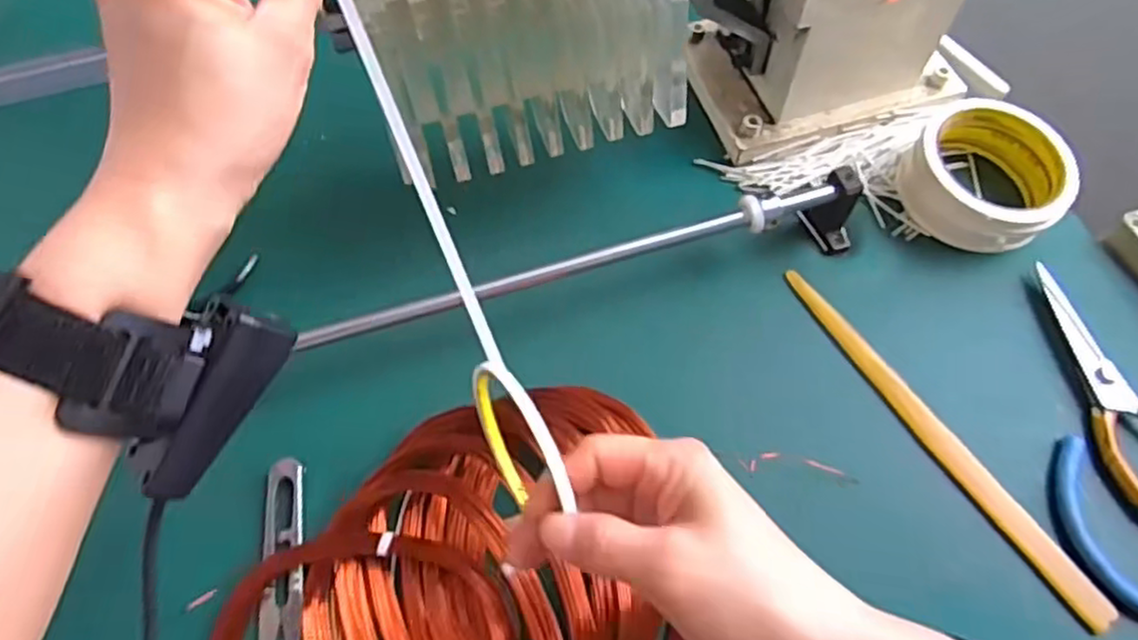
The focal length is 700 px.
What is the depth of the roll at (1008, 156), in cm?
45.6
